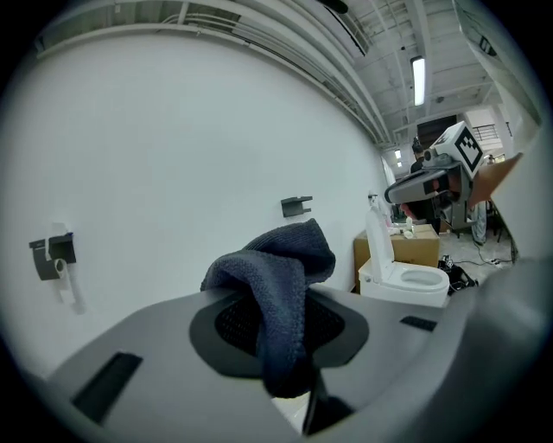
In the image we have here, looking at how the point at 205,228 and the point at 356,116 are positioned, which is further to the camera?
the point at 356,116

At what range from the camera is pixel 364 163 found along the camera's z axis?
1.817 meters

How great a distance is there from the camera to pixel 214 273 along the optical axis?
0.273 feet

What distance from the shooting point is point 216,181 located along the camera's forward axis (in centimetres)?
50.7

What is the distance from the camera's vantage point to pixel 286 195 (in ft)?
2.403

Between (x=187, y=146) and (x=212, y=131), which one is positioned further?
(x=212, y=131)

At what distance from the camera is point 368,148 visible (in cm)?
224.6

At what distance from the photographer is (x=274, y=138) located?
717mm

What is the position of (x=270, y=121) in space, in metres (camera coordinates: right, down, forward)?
(-0.034, -0.620, 0.711)

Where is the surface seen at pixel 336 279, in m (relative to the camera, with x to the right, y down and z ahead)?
(0.522, 0.525, 1.011)

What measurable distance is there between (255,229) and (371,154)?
10.299ft

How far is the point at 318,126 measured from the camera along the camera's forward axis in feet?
3.465

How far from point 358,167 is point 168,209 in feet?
6.776

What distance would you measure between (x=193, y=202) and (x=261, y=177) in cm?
34.0

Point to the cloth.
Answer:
[281, 281]

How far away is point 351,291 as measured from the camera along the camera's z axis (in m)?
1.193

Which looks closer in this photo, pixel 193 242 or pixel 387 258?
pixel 193 242

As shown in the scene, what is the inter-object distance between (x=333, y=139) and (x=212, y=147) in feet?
4.099
